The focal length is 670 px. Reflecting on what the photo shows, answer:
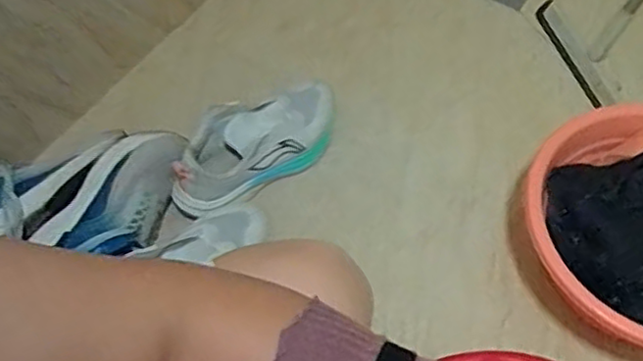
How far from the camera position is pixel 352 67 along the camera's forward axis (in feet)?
3.615

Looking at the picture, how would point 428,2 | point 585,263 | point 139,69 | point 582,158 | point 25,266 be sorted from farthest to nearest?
1. point 428,2
2. point 139,69
3. point 582,158
4. point 585,263
5. point 25,266

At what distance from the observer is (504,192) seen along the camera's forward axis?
958mm

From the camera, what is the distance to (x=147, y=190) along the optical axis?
0.881 metres

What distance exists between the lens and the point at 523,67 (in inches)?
41.57

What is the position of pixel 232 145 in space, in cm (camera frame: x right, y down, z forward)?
(-12.8, -5.0, 95.8)

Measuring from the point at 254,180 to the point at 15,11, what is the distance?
38.9 cm

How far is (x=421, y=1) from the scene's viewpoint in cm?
120.4

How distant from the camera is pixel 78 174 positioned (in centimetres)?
85.2

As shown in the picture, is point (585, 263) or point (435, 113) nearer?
point (585, 263)

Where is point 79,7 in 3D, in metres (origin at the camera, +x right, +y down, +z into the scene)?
(-0.356, -0.255, 0.980)

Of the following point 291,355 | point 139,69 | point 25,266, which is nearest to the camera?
point 25,266

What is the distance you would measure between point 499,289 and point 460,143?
0.748 ft

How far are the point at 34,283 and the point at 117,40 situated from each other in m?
0.823

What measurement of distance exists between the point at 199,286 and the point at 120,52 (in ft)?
2.636

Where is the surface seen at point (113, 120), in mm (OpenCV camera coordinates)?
(-327, -95, 1044)

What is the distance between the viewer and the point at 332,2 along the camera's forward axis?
46.20 inches

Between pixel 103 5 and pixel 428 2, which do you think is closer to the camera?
pixel 103 5

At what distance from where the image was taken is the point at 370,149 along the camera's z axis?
1.008 meters

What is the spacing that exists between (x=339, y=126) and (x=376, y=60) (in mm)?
156

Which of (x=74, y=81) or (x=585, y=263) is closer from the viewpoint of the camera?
(x=585, y=263)

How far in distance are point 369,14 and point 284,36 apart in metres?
0.159

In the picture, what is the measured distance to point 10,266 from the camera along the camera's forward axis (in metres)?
0.306
